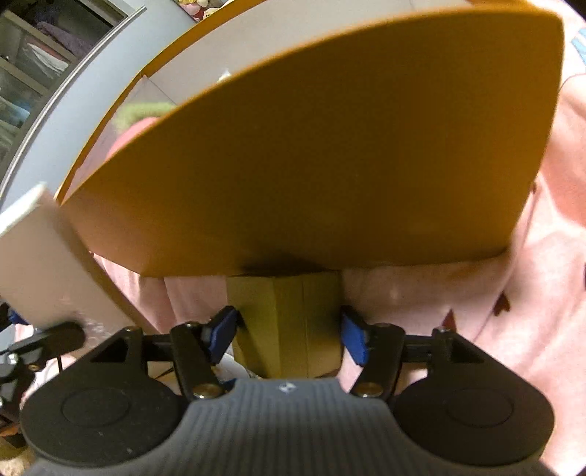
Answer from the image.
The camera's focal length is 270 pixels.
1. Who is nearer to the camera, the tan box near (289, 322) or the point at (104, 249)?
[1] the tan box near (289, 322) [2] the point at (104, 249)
[1]
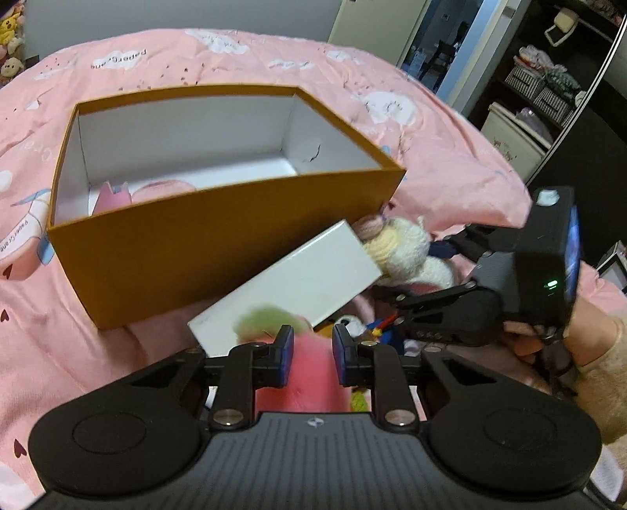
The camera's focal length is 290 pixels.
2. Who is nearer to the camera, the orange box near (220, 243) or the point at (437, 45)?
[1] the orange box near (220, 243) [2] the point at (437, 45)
[1]
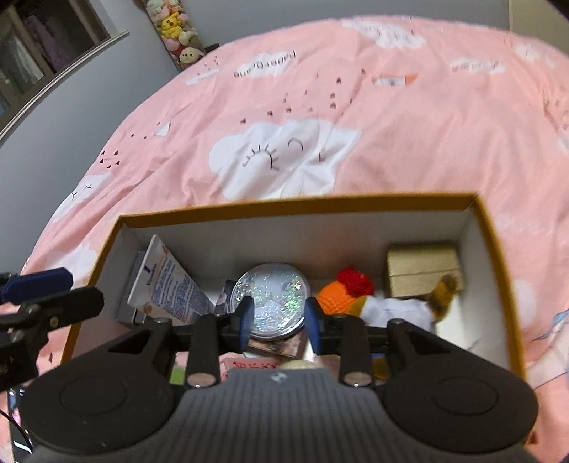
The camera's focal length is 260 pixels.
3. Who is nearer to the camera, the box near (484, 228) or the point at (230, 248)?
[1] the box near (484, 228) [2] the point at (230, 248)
[1]
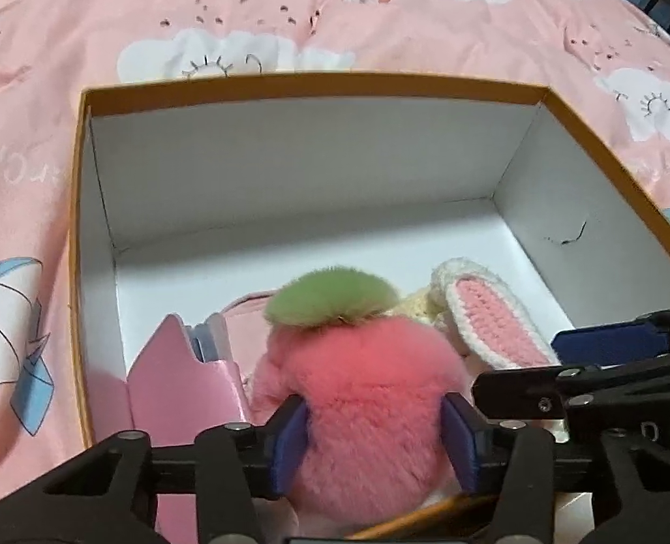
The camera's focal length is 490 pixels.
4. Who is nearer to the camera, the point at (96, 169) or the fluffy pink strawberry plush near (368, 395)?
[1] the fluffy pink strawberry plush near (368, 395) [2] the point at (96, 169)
[1]
